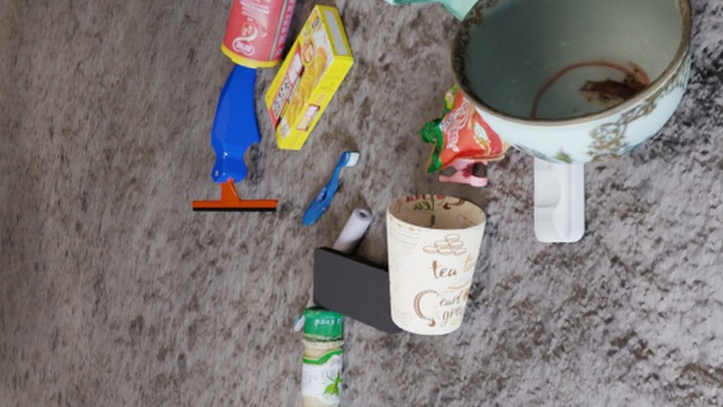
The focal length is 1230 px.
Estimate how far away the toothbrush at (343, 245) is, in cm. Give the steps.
Edges: (366, 209), (296, 331)
Physical span across the line of sight ≈ 14.1 cm
Apparent span = sqrt((366 - 296)^2 + (331 - 209)^2) = 141 px
Distance = focal length * physical span / apparent span = 1230 * 14.1 / 141 = 123.0 cm
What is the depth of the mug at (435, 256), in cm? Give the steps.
Edges: (435, 194), (435, 335)
Physical span across the line of sight ≈ 11.9 cm
Apparent span = 335 - 194 = 141 px
Distance = focal length * physical span / apparent span = 1230 * 11.9 / 141 = 103.8 cm
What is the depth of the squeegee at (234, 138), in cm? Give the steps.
Edges: (237, 64), (236, 211)
Physical span across the line of sight ≈ 16.9 cm
Apparent span = sqrt((237 - 236)^2 + (211 - 64)^2) = 147 px
Distance = focal length * physical span / apparent span = 1230 * 16.9 / 147 = 141.4 cm
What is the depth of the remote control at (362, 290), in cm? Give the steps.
Edges: (313, 299), (401, 330)
Physical span across the line of sight ≈ 8.9 cm
Apparent span = sqrt((401 - 313)^2 + (330 - 299)^2) = 93 px
Distance = focal length * physical span / apparent span = 1230 * 8.9 / 93 = 117.7 cm
